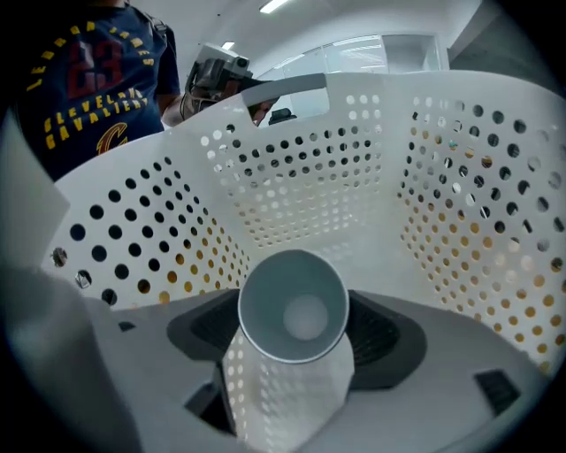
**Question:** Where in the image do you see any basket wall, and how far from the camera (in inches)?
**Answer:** 309,178, 6 inches

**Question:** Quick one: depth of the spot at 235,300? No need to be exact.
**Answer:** 3 inches.

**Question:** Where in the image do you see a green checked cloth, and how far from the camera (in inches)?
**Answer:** Green checked cloth not found.

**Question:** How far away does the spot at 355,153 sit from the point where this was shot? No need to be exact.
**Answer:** 5 inches.

